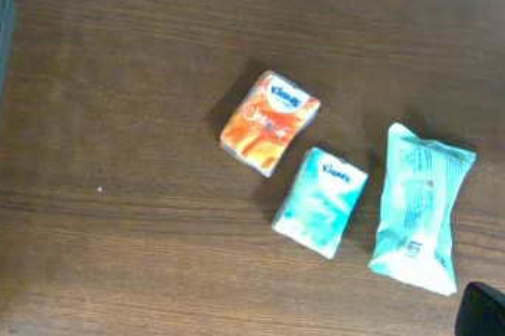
The real-world width of the small orange box is close to 0.051 m.
Based on the photo, the length of the small orange box is estimated at 0.077 m.
The camera's distance to the small orange box comes out to 0.395 m.
